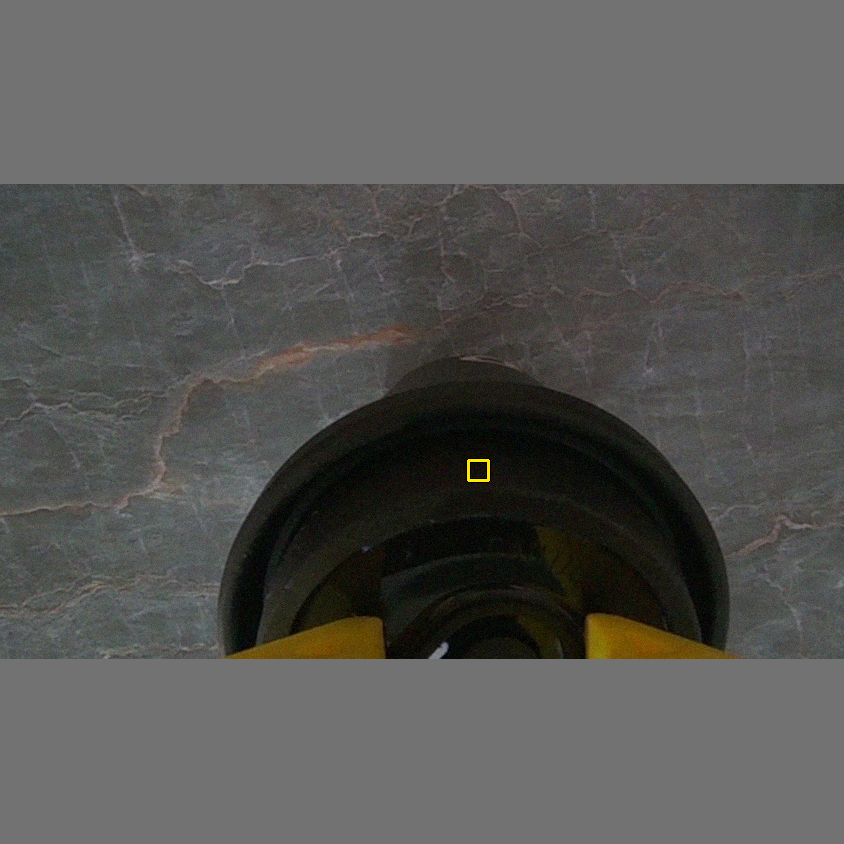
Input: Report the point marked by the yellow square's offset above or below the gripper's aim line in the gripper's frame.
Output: 3 cm up
